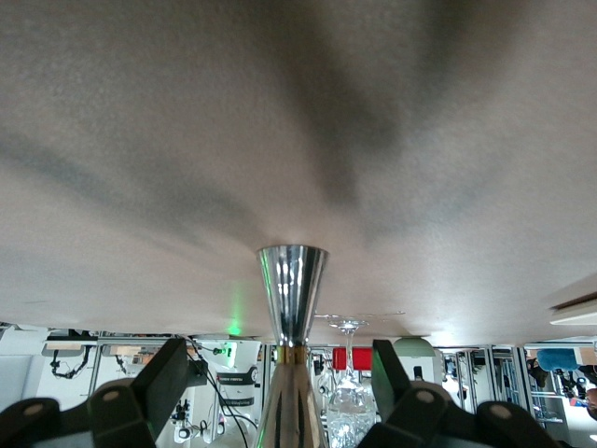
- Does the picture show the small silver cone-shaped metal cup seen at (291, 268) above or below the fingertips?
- above
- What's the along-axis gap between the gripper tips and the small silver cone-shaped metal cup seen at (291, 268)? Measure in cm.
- 2.3 centimetres
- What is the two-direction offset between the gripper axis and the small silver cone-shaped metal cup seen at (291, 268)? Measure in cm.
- 0.5 centimetres right, 4.0 centimetres up
